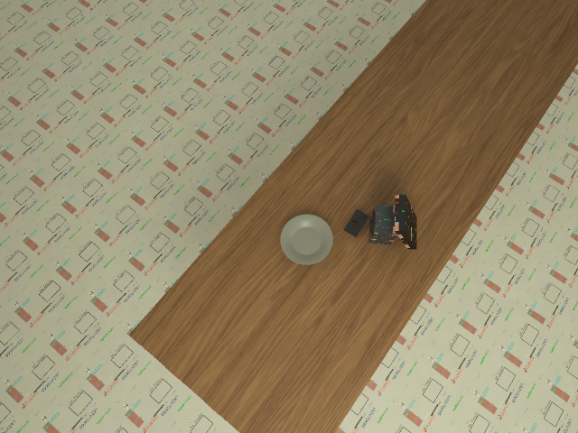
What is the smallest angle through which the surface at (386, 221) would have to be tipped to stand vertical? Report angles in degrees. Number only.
90
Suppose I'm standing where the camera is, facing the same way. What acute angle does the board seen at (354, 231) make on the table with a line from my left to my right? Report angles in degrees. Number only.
56
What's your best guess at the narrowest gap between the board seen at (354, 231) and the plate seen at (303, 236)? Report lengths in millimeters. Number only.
38
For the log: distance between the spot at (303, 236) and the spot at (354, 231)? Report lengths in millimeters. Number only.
142
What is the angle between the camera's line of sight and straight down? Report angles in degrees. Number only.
19
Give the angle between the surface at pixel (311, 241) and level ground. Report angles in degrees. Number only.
0
